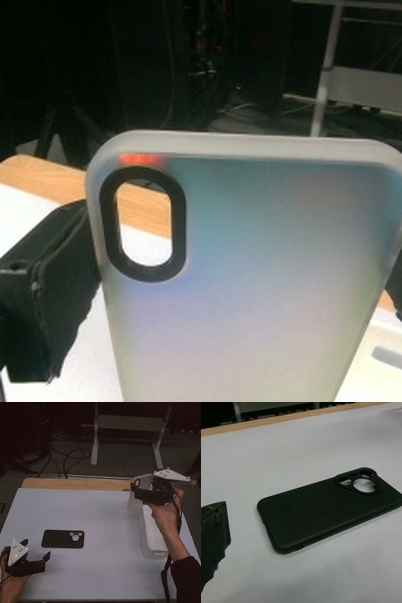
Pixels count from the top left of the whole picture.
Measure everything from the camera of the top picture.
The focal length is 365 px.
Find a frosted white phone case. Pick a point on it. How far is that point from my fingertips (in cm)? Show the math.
Where the fingertips would meet: at (230, 227), depth ≈ 11.2 cm
Frosted white phone case: at (258, 285), depth ≈ 8.7 cm
Ahead = object depth − fingertip depth = 8.7 − 11.2 = -2.5 cm
Right of the fingertips ≈ 0.5 cm
Down from the fingertips ≈ 1.2 cm
Distance = √(ahead² + right² + down²) = √((-2.5)² + 0.5² + 1.2²) = 2.8 cm
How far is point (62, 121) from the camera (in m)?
1.520
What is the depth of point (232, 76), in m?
2.052
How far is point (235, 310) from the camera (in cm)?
9.1
